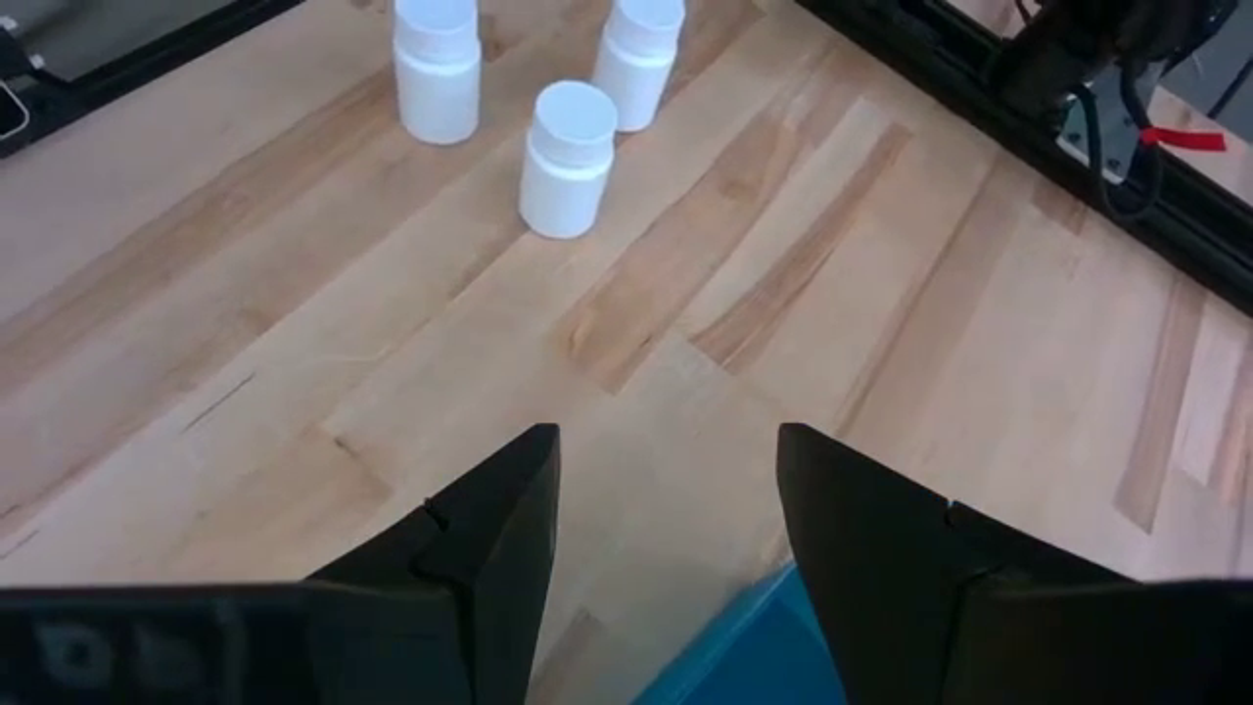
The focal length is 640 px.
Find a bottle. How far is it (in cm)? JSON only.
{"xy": [568, 163], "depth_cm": 27.9}
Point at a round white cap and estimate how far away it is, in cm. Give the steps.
Pixel: (576, 114)
Edges: (567, 164), (581, 83)
Size in pixels = sqrt((581 - 567)^2 + (164 - 83)^2) = 82 px
Actual size ≈ 3.6 cm
Distance = focal length * actual size / size in pixels = 640 * 3.6 / 82 = 28.1 cm
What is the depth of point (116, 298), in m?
0.268
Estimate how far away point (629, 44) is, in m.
0.319
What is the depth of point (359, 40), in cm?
35.4
